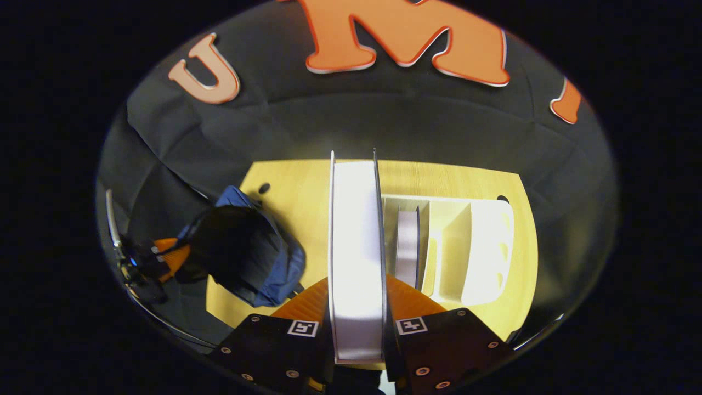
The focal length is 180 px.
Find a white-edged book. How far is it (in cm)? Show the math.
Pixel: (356, 247)
Endpoints: (327, 263), (383, 262)
Apparent size = √((383 − 327)² + (263 − 262)²) = 56 px
Physical size ≈ 3.8 cm
Depth = focal length × physical size ÷ apparent size = 180 × 3.8 ÷ 56 = 12.2 cm
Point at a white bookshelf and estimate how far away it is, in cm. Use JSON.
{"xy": [488, 247], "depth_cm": 25.4}
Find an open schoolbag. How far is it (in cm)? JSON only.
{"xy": [241, 258], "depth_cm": 42.2}
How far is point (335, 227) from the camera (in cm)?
12.7
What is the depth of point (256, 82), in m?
0.252
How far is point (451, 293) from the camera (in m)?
0.289
